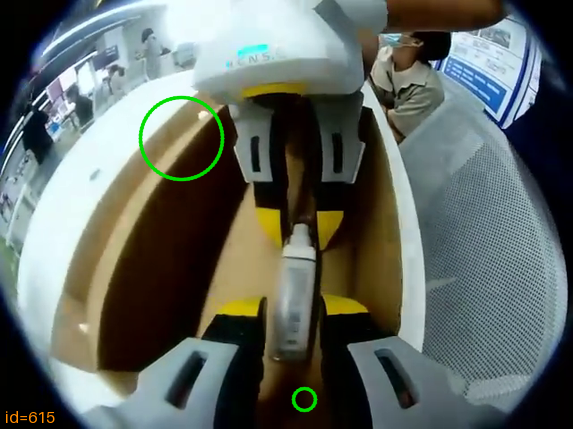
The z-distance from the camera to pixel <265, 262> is 166mm.
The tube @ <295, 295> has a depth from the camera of 126mm.
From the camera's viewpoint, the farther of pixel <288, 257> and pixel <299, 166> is pixel <299, 166>.
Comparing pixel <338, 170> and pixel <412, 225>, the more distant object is pixel <412, 225>.
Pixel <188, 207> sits 137mm from the camera.
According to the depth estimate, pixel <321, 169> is 124mm from the camera.
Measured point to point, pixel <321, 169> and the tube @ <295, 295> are 90mm apart.
